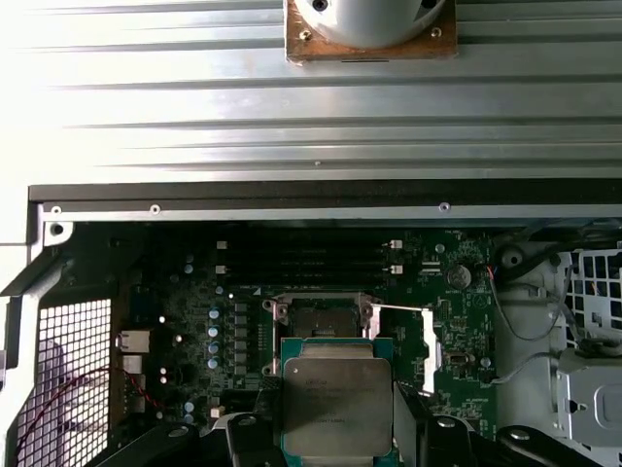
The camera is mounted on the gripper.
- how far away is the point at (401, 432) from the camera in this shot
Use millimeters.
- 131 mm
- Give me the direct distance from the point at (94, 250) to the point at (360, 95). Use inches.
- 10.3 in
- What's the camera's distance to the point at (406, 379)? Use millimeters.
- 320 mm
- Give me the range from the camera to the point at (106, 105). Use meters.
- 0.373 m
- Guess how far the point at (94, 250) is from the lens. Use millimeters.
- 234 mm
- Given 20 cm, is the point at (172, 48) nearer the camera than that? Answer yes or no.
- No
